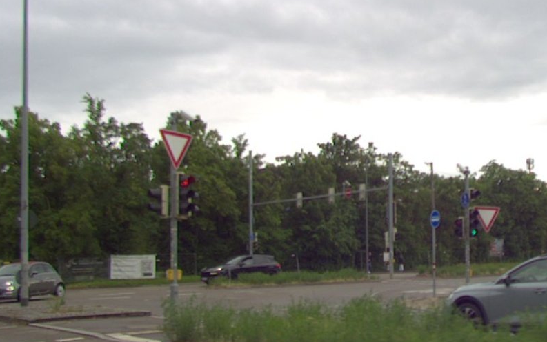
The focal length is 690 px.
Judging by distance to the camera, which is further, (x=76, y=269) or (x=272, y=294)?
(x=76, y=269)

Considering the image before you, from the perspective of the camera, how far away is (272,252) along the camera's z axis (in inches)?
2405

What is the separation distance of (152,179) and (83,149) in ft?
31.0

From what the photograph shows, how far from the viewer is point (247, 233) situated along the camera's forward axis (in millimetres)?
58171

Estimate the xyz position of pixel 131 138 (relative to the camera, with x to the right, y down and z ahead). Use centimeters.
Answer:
(-1005, -220, 5381)

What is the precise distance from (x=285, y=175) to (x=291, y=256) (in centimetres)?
733

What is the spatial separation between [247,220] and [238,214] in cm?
393

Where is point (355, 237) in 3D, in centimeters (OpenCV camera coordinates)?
(846, 660, 7022)

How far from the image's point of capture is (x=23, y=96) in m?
22.7

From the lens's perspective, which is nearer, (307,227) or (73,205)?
(73,205)

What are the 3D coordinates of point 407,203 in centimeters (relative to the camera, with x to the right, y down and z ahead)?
(1506, 348, 7663)

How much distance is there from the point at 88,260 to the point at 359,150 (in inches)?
1213

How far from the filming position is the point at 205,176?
186ft

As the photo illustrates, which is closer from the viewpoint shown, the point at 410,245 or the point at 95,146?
the point at 95,146

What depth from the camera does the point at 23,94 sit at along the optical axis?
2269 centimetres

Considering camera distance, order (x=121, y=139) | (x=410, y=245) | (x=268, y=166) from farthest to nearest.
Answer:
(x=410, y=245), (x=268, y=166), (x=121, y=139)

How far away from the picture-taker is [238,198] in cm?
5972

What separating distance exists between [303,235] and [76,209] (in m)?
21.3

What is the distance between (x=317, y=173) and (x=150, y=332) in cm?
5375

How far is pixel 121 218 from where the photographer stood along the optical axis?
50.9m

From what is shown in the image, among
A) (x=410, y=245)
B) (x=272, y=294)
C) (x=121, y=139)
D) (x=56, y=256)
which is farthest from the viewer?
(x=410, y=245)

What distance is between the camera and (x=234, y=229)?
5976cm

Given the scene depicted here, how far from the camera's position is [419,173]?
2915 inches
